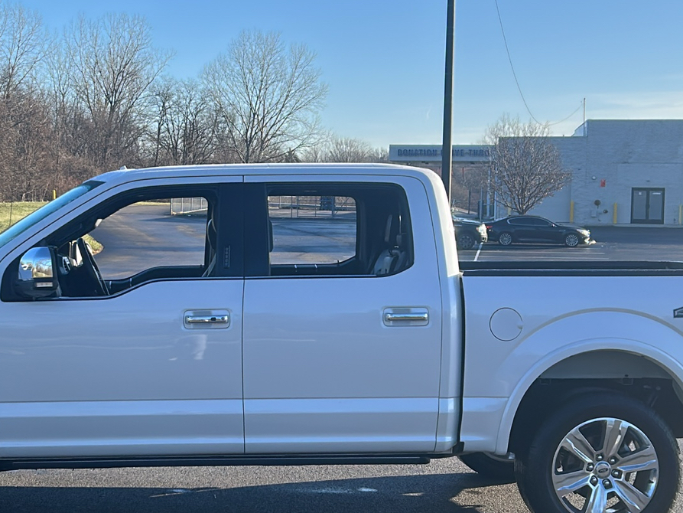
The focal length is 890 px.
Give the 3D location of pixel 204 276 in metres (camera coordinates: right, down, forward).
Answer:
(-0.76, 0.11, 4.90)

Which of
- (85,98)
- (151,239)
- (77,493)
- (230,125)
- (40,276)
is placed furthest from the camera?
(85,98)

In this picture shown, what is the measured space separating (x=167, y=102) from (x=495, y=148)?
3277 cm

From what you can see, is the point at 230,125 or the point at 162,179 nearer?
the point at 162,179

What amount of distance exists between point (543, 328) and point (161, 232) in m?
3.36

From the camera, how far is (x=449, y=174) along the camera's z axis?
694 inches

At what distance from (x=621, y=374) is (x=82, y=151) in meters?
74.8

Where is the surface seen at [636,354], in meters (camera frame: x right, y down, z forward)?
(1.62, 0.54, 5.12)

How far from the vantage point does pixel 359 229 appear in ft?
18.9

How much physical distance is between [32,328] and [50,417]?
1.62 ft

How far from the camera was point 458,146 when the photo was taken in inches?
2419

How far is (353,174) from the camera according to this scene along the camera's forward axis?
5239 millimetres

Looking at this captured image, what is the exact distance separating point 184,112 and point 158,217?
66.7m

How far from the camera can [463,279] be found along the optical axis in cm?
502

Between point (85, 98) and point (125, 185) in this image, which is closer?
point (125, 185)

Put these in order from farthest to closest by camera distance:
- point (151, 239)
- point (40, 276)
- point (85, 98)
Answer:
point (85, 98), point (151, 239), point (40, 276)

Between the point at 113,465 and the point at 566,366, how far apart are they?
2596 millimetres

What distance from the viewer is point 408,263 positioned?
16.4ft

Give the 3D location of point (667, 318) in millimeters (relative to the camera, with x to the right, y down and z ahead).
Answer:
(1777, 344, 5112)

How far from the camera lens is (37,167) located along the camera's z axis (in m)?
57.0

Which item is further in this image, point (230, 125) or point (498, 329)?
point (230, 125)

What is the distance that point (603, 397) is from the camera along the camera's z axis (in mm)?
5120

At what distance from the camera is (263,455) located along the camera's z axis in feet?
16.0
